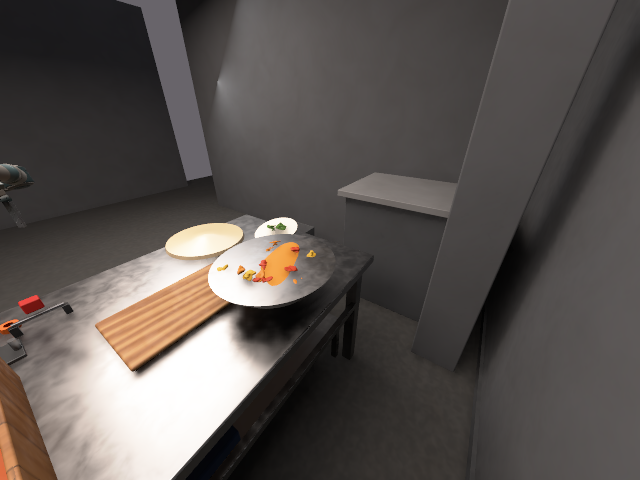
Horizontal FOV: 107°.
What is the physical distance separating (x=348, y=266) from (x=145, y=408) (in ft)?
3.091

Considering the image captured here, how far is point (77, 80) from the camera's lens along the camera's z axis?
152.61 inches

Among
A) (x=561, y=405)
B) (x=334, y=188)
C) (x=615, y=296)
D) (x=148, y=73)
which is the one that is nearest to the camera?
(x=615, y=296)

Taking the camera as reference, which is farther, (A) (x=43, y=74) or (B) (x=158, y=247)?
(A) (x=43, y=74)

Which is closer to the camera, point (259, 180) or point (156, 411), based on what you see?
point (156, 411)

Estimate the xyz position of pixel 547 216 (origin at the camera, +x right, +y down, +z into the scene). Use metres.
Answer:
(1.248, -0.129, 1.300)

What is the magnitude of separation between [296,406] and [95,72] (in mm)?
5905

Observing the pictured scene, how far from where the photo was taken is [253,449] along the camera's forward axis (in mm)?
1283

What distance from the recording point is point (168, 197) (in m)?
5.027

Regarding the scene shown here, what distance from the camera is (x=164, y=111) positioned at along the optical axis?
4.989m

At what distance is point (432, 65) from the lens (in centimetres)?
196.8

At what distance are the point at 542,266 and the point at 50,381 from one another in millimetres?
1962

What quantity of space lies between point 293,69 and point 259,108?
2.355 ft

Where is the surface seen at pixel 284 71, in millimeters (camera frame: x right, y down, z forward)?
(-410, -1944, 2735)

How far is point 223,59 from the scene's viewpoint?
316.0cm

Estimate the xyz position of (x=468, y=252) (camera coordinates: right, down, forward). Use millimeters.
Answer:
(809, 68, 1291)

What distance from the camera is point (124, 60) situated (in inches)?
168.27

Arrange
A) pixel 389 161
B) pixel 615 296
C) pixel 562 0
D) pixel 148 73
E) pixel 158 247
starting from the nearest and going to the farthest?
pixel 615 296
pixel 562 0
pixel 389 161
pixel 158 247
pixel 148 73

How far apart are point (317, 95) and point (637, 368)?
2.920m

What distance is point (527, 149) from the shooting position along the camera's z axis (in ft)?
3.276

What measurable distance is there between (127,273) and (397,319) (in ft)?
6.421

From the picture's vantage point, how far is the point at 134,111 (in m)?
4.583
